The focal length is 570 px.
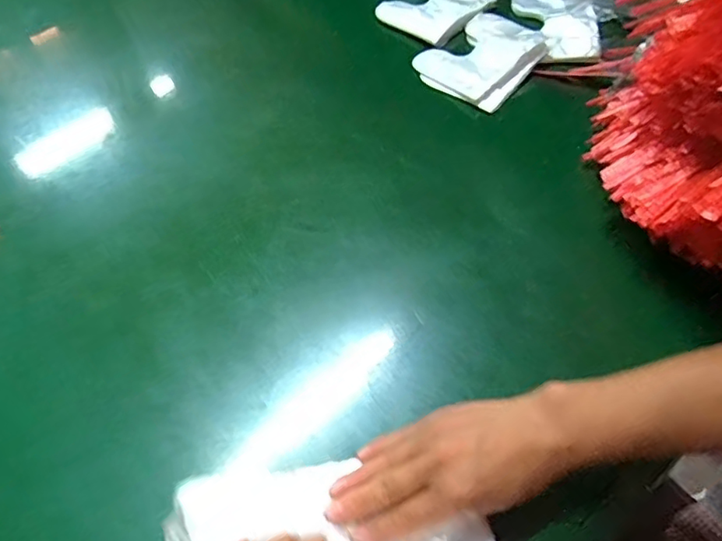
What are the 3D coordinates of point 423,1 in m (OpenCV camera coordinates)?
(0.077, -0.329, 0.687)

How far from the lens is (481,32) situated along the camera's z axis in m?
0.634

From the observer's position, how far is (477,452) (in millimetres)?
346

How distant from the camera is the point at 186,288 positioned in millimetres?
492

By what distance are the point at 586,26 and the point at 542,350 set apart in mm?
385

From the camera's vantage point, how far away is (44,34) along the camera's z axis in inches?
26.86

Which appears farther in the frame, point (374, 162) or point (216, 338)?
point (374, 162)

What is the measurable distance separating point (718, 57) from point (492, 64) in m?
0.271

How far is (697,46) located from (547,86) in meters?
0.241

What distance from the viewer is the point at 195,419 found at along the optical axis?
446 mm

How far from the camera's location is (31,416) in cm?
46.1

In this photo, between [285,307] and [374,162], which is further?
[374,162]

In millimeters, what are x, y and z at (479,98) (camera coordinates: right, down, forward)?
(125, -181, 588)

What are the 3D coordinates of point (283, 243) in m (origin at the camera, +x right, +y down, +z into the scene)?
(-0.069, -0.024, 0.516)

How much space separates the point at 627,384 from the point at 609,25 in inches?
17.91

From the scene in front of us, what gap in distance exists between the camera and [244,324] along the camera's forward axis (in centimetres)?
47.5

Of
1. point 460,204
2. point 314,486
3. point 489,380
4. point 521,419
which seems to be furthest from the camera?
point 460,204

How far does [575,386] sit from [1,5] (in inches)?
30.31

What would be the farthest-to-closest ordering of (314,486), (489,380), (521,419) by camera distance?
(489,380) > (314,486) > (521,419)

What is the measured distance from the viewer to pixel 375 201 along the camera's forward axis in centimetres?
53.4

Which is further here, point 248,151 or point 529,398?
point 248,151

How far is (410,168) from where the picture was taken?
1.833ft

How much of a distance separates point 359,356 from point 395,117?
0.275 m
